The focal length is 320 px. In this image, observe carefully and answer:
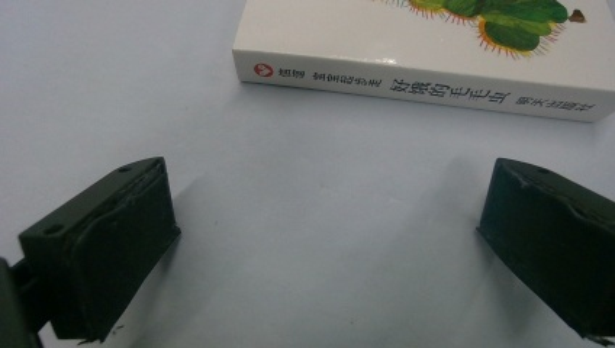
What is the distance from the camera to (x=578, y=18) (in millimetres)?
112

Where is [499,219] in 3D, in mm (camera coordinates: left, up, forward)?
(-49, -12, 80)

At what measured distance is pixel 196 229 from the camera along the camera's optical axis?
9.5 centimetres

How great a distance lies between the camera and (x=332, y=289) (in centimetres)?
8.9

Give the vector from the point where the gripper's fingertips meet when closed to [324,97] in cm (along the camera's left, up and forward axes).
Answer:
(0.4, 3.0, 0.3)

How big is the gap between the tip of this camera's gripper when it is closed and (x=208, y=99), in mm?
54

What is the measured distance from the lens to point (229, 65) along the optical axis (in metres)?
0.120

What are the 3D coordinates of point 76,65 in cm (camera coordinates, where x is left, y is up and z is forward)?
(8.8, 4.1, 11.8)

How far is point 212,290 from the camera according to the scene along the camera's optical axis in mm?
89

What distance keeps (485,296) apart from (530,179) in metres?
0.039

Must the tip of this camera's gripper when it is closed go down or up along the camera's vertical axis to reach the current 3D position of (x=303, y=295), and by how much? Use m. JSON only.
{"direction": "down", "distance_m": 0.032}

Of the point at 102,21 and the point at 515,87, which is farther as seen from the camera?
the point at 102,21

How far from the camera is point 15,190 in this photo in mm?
99

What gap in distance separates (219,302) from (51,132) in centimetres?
8.3

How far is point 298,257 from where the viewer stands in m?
0.093

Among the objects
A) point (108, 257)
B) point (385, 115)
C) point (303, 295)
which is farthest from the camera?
point (385, 115)

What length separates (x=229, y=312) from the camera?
8.7 centimetres

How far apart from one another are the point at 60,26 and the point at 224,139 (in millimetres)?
88

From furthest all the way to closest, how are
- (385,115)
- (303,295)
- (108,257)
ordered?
(385,115)
(303,295)
(108,257)

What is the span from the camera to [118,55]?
0.396ft

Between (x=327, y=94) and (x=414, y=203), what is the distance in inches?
1.94

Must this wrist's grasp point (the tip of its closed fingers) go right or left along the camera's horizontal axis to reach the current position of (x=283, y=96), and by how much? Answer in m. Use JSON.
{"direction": "left", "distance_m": 0.019}

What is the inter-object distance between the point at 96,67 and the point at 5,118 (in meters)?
0.034

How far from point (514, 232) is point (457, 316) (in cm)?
2.9

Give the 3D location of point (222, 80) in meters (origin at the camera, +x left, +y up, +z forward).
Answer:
(0.032, 0.035, 0.117)

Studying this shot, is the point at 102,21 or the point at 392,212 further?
the point at 102,21
